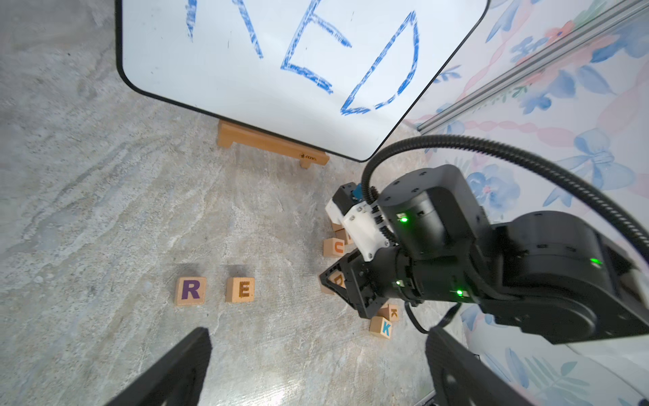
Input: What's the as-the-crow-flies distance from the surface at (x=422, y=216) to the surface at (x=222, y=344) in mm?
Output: 289
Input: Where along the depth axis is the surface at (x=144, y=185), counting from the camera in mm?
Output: 291
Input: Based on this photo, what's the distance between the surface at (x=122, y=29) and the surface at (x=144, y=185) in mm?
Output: 157
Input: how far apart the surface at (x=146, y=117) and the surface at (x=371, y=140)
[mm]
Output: 372
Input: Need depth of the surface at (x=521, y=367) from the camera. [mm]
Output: 608
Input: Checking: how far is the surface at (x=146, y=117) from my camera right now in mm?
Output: 312
